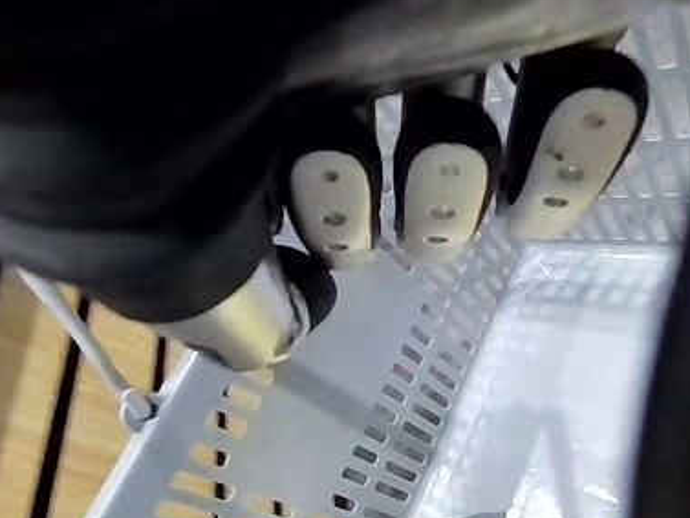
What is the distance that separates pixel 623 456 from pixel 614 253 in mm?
126

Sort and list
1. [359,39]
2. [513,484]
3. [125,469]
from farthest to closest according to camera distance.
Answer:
1. [513,484]
2. [125,469]
3. [359,39]

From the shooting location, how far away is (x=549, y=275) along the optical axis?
354 millimetres

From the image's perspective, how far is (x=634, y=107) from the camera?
0.311ft

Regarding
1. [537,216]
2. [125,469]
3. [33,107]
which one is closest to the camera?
[33,107]

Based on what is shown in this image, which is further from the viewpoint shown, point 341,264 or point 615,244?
point 615,244

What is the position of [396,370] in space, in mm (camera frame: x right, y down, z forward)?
(28, 62, 299)

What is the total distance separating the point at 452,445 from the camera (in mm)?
321

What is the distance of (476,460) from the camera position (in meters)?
0.309

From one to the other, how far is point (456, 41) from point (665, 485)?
62 mm

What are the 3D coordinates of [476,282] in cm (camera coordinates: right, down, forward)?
(8.2, 1.5, 34.0)

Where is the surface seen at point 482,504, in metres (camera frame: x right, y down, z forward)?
(0.076, 0.135, 0.295)

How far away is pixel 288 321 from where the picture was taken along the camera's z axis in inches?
4.18

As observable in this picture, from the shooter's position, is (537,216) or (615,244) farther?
(615,244)

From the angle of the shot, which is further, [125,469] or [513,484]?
[513,484]

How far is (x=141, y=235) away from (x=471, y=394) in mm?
296

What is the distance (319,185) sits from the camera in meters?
0.090

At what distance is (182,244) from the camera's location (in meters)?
0.075

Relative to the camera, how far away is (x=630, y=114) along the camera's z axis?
9.5 cm

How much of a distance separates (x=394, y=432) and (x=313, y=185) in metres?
0.239

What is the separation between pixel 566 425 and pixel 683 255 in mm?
249

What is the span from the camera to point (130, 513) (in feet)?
0.658
